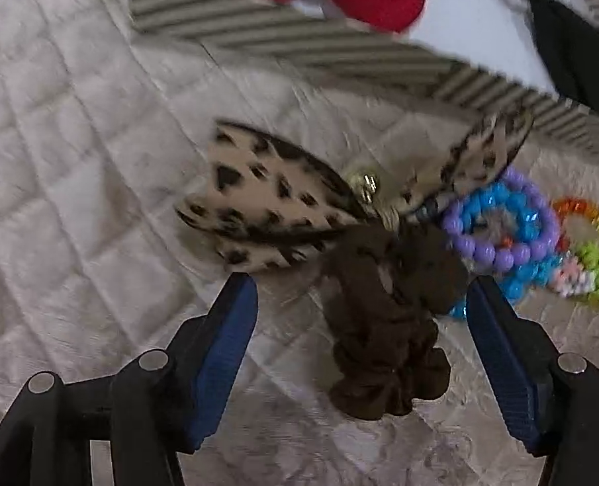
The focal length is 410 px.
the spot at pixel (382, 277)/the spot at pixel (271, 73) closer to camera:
The spot at pixel (382, 277).
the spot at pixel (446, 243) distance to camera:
151 mm.
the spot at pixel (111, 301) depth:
134 mm.
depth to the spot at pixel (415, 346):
138 mm.
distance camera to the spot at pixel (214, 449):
129 mm.
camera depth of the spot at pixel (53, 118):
144 mm.
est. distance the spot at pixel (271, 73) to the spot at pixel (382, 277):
105 mm.
